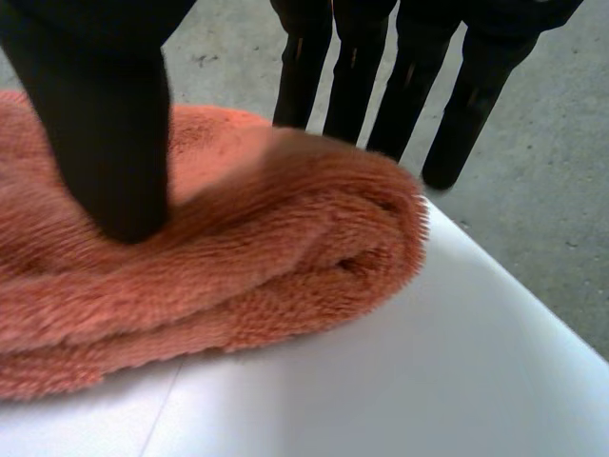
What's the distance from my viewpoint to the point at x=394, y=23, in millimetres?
456 mm.
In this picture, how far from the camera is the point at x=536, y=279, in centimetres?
57.5 cm.
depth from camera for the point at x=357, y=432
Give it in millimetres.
88 mm.
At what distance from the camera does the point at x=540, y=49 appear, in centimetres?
46.3 cm.
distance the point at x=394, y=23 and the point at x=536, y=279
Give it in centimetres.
43.1 cm.
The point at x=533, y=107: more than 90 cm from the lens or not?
No.
